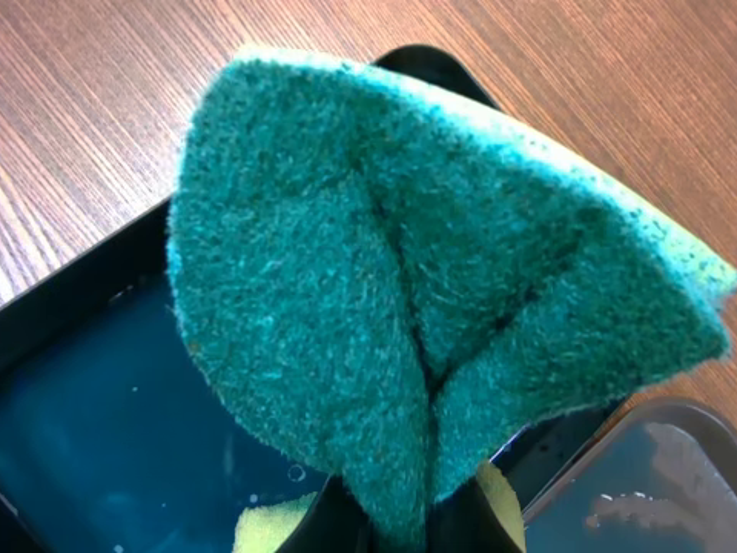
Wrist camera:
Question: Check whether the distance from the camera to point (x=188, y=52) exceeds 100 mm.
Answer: Yep.

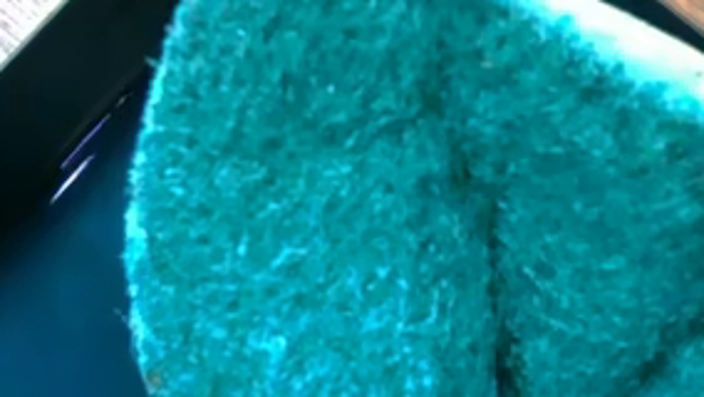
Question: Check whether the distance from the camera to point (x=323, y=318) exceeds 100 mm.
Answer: Nope.

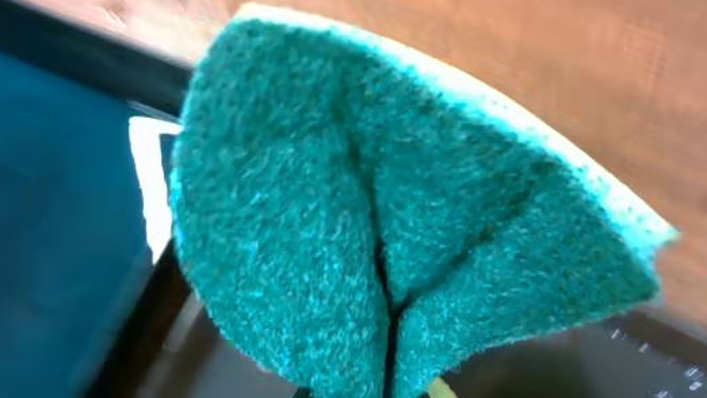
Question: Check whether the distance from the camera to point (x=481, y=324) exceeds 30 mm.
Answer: Yep.

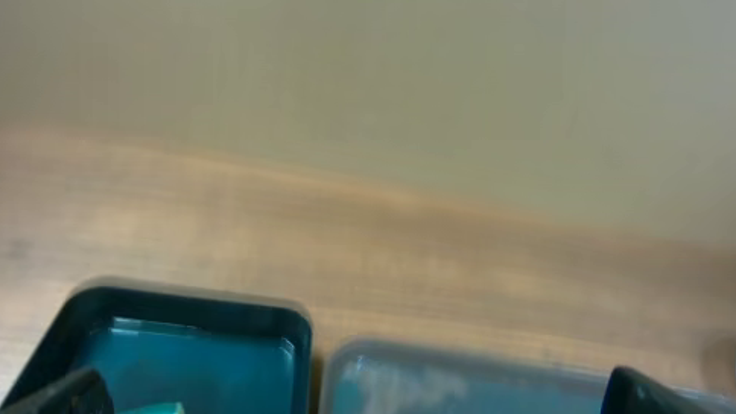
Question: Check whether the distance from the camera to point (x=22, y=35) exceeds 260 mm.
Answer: Yep.

